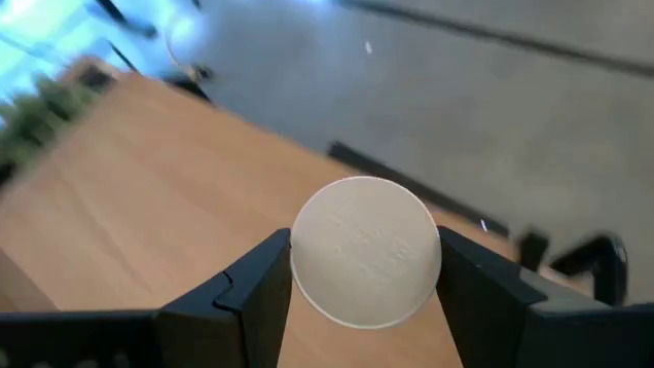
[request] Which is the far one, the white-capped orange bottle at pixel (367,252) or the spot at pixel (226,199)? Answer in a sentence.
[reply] The spot at pixel (226,199) lies farther out.
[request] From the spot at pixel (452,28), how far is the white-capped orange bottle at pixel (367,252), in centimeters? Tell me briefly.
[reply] Roughly 180 cm.
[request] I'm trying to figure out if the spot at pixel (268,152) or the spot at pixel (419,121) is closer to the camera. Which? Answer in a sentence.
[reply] Pretty sure it's the spot at pixel (268,152).
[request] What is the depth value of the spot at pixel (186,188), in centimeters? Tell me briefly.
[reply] 28 cm, roughly.
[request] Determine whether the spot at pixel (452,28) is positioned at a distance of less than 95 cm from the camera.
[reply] no
